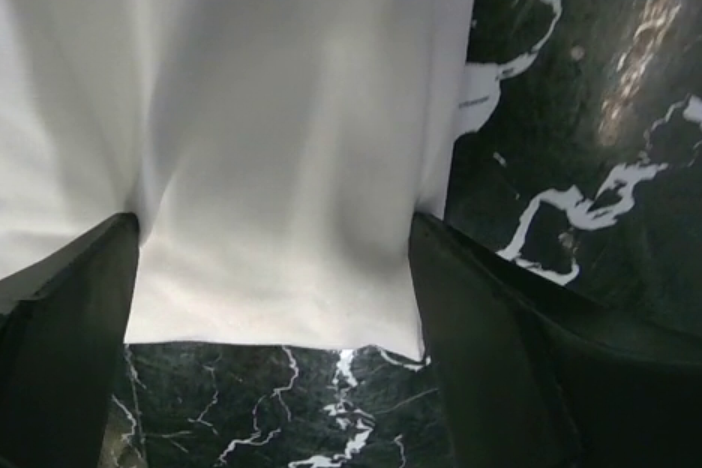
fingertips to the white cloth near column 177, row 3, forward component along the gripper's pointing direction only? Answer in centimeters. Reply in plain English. Estimated 2.0 cm.
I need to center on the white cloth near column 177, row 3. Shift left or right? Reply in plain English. Should be left.
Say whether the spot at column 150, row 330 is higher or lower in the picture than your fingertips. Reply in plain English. In the picture, the spot at column 150, row 330 appears lower than the fingertips.
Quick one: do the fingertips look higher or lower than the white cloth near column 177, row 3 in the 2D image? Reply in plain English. In the 2D image, the fingertips appear lower than the white cloth near column 177, row 3.
